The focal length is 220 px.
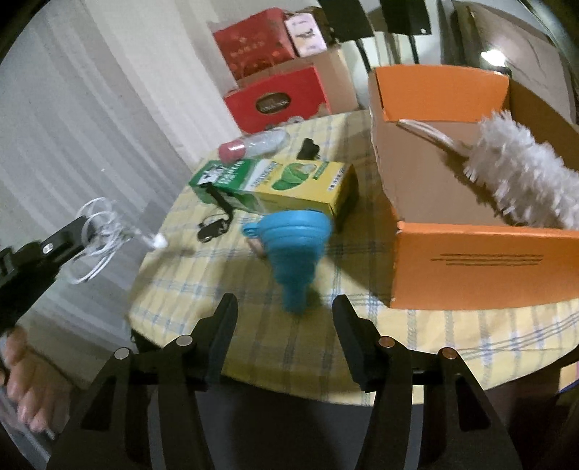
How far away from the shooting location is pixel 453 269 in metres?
0.084

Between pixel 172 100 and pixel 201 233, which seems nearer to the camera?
pixel 201 233

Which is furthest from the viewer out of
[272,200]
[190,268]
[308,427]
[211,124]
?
[211,124]

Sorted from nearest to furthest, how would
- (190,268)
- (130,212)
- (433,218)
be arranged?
(433,218), (190,268), (130,212)

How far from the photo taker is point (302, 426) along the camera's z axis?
4.88 inches

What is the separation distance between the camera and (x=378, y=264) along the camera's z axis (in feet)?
0.546

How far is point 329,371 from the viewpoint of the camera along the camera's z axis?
13.1cm

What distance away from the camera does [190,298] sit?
0.730ft

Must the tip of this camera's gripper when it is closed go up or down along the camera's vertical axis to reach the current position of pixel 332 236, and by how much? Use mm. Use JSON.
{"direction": "up", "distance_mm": 40}

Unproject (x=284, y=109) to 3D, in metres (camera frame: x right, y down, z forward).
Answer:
(0.002, -0.406, 0.609)

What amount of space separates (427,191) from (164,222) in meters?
0.398

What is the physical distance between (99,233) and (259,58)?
0.711 meters

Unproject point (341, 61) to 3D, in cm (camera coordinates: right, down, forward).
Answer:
(18.1, -56.0, 51.4)

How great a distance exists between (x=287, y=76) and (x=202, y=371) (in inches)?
27.07

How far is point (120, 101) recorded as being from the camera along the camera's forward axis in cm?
30.9

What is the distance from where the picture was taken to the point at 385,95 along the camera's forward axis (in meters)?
0.251

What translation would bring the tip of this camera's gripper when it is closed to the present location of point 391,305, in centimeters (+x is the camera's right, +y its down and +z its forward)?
(7.3, 0.8, 0.7)

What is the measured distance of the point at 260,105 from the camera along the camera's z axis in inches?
23.78

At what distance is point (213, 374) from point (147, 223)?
54.7cm

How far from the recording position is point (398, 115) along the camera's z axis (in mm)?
267

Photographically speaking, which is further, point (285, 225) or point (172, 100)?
point (172, 100)

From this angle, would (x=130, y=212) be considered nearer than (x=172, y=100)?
No

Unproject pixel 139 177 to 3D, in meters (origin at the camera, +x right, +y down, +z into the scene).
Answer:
(-0.355, -0.154, 0.450)

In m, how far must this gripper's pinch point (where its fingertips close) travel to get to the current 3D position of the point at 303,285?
0.032

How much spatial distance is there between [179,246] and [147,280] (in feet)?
0.242

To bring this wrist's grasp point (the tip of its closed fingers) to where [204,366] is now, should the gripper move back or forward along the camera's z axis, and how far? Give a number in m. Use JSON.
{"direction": "back", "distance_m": 0.065}

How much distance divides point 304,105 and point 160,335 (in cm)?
67.3
